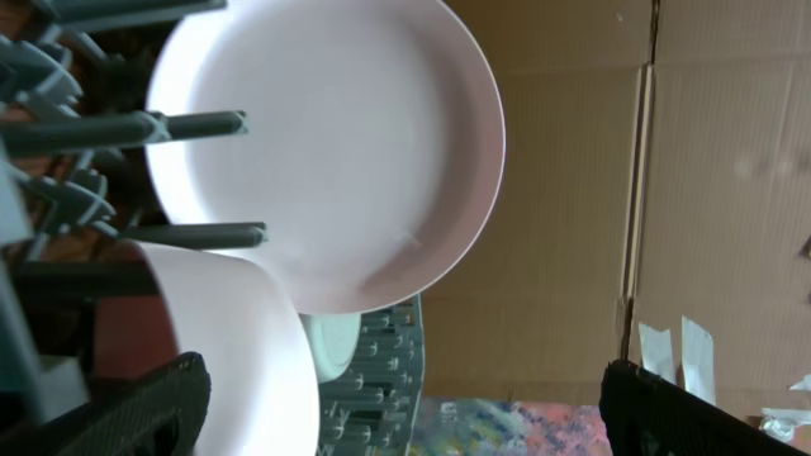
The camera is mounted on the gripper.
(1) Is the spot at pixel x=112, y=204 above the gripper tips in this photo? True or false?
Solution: True
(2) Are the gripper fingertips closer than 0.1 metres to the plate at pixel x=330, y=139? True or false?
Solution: False
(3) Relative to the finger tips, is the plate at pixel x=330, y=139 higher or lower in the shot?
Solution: Higher
